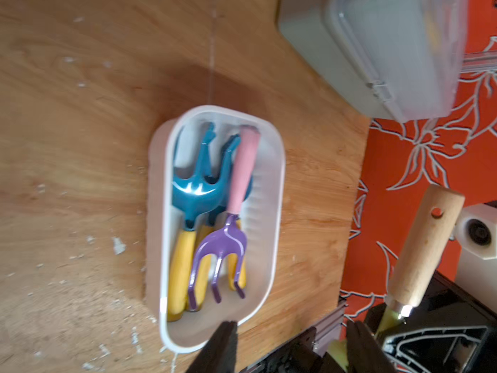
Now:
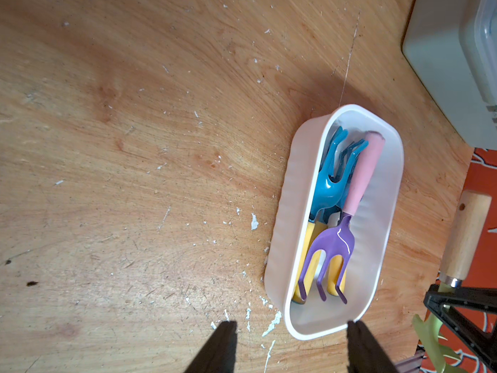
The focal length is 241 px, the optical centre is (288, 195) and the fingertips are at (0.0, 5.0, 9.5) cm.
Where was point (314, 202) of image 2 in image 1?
[190, 210]
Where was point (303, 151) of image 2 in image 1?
[157, 161]
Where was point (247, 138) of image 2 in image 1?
[81, 155]
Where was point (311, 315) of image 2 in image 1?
[213, 317]
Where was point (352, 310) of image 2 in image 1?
[255, 299]
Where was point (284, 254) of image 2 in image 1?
[156, 275]
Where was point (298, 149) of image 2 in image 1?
[154, 158]
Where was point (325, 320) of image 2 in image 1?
[230, 315]
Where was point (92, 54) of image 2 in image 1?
out of view
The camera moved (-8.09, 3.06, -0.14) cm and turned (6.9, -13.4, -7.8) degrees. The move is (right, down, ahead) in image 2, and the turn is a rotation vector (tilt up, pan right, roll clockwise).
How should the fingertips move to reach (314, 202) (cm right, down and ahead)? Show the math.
Match in image 1: (190, 210)
Lens distortion: small
Corrected for the turn = (190, 210) rotated by (-6.9, 13.4, 7.8) degrees = (247, 229)
Disparity in x = 247 - 314 = -67 px
Pixels from centre = 247 - 288 = -41 px
Depth = (focal length * move right - pixels from centre * move ahead) / disparity = (241 * (-8.09) - (-41) * (-0.14)) / (-67) = (-1949.69 - 5.74) / (-67) = -1955.43 / (-67) = 29.2 cm
Right of the camera = (x - centre x) * depth / focal length = (314 - 288) * 29.2 / 241 = 3.2 cm
Down from the camera = (y - centre y) * depth / focal length = (202 - 195) * 29.2 / 241 = 0.8 cm
From the fingertips = (right, down, depth) - fingertips = (3.2, 0.8, 29.2) - (0.0, 5.0, 9.5) = (3.2, -4.2, 19.7) cm
Would closing now pinch that exact spot? no
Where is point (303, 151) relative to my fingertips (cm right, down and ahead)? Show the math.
Match in image 1: (157, 161)
Lens distortion: small
Corrected for the turn = (157, 161) rotated by (-6.9, 13.4, 7.8) degrees = (227, 180)
Disparity in x = 227 - 303 = -76 px
Pixels from centre = 227 - 288 = -61 px
Depth = (focal length * move right - pixels from centre * move ahead) / disparity = (241 * (-8.09) - (-61) * (-0.14)) / (-76) = (-1949.69 - 8.54) / (-76) = -1958.23 / (-76) = 25.8 cm
Right of the camera ≈ 1.6 cm
Down from the camera ≈ -4.5 cm
From the fingertips = (right, down, depth) - fingertips = (1.6, -4.5, 25.8) - (0.0, 5.0, 9.5) = (1.6, -9.5, 16.3) cm
Would closing now pinch that exact spot? no
